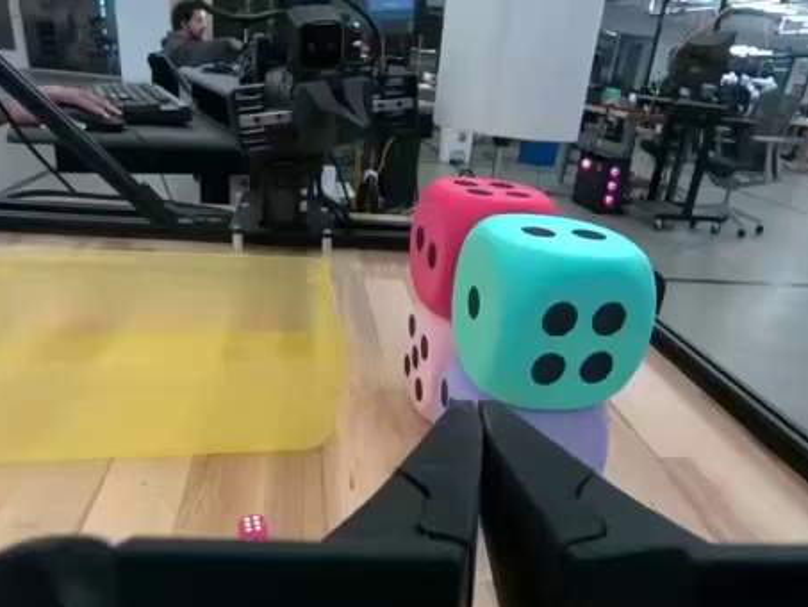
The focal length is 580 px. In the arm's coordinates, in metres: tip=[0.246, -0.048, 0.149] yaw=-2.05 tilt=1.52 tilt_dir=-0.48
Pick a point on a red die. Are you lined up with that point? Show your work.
Red die: pixel (252, 523)
Spot straight below the gripper: below the image
Gap right in the image ≈ -0.082 m
Gap up in the image ≈ 0.141 m
Image right, in the arm's axes = (cos(yaw), sin(yaw)) = (cos(-2.05), sin(-2.05)) = (-0.461, -0.887)
Image up, in the arm's axes = (-sin(yaw), cos(yaw)) = (0.887, -0.461)
Move = gap right × image right + gap up × image up = -0.082 × (-0.461, -0.887) + 0.141 × (0.887, -0.461) = (0.163, 0.008) m
Goal = tip + move = (0.246, -0.048) + (0.163, 0.008) = (0.409, -0.040) m
Length of the move = √(0.163² + 0.008²) = 0.163 m
Lined up (within 0.02 m)? 0.163 ≥ 0.02, so no
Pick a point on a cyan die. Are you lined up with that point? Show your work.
Cyan die: pixel (553, 284)
Spot straight below the gripper: below the image
Gap right in the image ≈ 0.048 m
Gap up in the image ≈ 0.148 m
Image right, in the arm's axes = (cos(yaw), sin(yaw)) = (cos(-2.05), sin(-2.05)) = (-0.461, -0.887)
Image up, in the arm's axes = (-sin(yaw), cos(yaw)) = (0.887, -0.461)
Move = gap right × image right + gap up × image up = 0.048 × (-0.461, -0.887) + 0.148 × (0.887, -0.461) = (0.109, -0.111) m
Goal = tip + move = (0.246, -0.048) + (0.109, -0.111) = (0.355, -0.159) m
Length of the move = √(0.109² + (-0.111)²) = 0.156 m
Lined up (within 0.02 m)? 0.156 ≥ 0.02, so no
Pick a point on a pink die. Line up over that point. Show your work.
Pink die: pixel (459, 202)
Spot straight below the gripper: below the image
Gap right in the image ≈ 0.010 m
Gap up in the image ≈ 0.246 m
Image right, in the arm's axes = (cos(yaw), sin(yaw)) = (cos(-2.05), sin(-2.05)) = (-0.461, -0.887)
Image up, in the arm's axes = (-sin(yaw), cos(yaw)) = (0.887, -0.461)
Move = gap right × image right + gap up × image up = 0.010 × (-0.461, -0.887) + 0.246 × (0.887, -0.461) = (0.214, -0.122) m
Goal = tip + move = (0.246, -0.048) + (0.214, -0.122) = (0.460, -0.170) m
Length of the move = √(0.214² + (-0.122)²) = 0.246 m
Lined up already (within 0.02 m)? 0.246 ≥ 0.02, so no
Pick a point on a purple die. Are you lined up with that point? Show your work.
Purple die: pixel (577, 429)
Spot straight below the gripper: below the image
Gap right in the image ≈ 0.078 m
Gap up in the image ≈ 0.156 m
Image right, in the arm's axes = (cos(yaw), sin(yaw)) = (cos(-2.05), sin(-2.05)) = (-0.461, -0.887)
Image up, in the arm's axes = (-sin(yaw), cos(yaw)) = (0.887, -0.461)
Move = gap right × image right + gap up × image up = 0.078 × (-0.461, -0.887) + 0.156 × (0.887, -0.461) = (0.102, -0.141) m
Goal = tip + move = (0.246, -0.048) + (0.102, -0.141) = (0.348, -0.189) m
Length of the move = √(0.102² + (-0.141)²) = 0.174 m
Lined up (within 0.02 m)? 0.174 ≥ 0.02, so no
